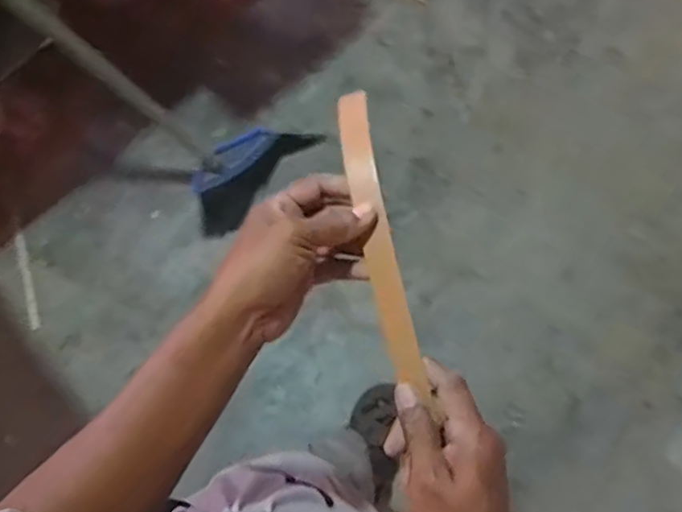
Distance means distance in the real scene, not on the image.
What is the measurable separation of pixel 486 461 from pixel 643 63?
161.9 centimetres

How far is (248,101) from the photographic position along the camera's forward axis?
2.044 metres

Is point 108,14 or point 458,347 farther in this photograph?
point 108,14

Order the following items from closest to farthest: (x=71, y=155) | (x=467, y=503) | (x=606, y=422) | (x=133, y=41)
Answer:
(x=467, y=503)
(x=606, y=422)
(x=71, y=155)
(x=133, y=41)

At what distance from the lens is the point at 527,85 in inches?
66.69

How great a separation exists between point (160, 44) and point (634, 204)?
4.812 feet

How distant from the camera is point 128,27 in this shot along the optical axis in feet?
6.089

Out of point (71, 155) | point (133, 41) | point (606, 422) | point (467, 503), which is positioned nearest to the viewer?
point (467, 503)

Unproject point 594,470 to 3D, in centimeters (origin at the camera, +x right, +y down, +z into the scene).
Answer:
(57.5, 48.5, 140.0)

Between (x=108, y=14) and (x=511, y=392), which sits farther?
(x=108, y=14)

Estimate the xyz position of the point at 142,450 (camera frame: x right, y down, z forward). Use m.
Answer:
(-0.131, 0.128, 0.406)

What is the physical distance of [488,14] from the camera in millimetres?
1780

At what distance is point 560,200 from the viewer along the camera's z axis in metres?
1.690

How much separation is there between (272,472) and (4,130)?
1.406 meters

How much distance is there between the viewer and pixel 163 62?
1945 mm

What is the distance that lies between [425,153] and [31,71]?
3.455 ft

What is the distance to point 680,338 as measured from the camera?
5.039ft

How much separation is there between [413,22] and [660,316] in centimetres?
105.3

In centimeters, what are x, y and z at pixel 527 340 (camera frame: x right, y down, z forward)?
(46.5, 21.2, 154.5)

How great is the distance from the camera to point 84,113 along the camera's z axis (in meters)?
1.661

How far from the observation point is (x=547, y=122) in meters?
1.684

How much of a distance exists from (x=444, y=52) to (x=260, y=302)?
1.536 metres
